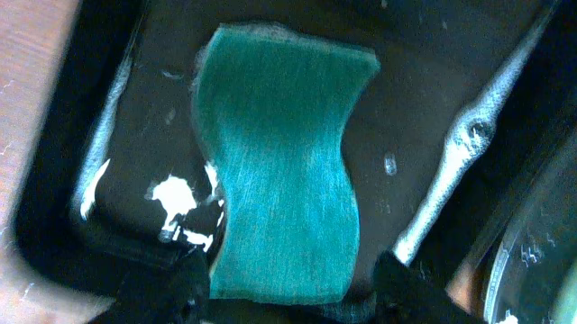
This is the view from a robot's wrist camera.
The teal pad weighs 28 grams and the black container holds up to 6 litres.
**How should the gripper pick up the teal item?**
Grip it gently across its narrow middle and lift it straight up.

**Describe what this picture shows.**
A teal, curvy-sided scrubbing pad lies in a wet-looking black container, with a shiny metal bar to its right and blurry gripper tips at the bottom edge.

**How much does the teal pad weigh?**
The teal pad weighs 28 grams.

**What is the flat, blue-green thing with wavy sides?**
A scouring sponge or pad

**What's the camera depth reading for the sponge at (279, 171)?**
approx. 0.137 m

